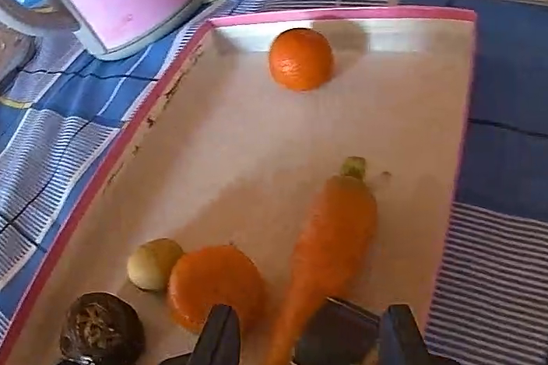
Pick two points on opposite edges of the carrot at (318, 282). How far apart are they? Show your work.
Real size ~ 2.3 cm
Opposite edges: (290, 271), (344, 293)
Size in pixels = sqrt((344 - 290)**2 + (293 - 271)**2) = 58 px
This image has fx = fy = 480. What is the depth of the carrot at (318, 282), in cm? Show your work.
Depth = focal length * real size / size in pixels = 480 * 2.3 / 58 = 19.0 cm
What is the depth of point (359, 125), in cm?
25.5
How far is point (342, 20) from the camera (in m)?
0.28
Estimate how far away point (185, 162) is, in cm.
27.8
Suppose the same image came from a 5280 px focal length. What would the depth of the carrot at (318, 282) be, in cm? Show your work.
Depth = focal length * real size / size in pixels = 5280 * 2.3 / 58 = 209.4 cm
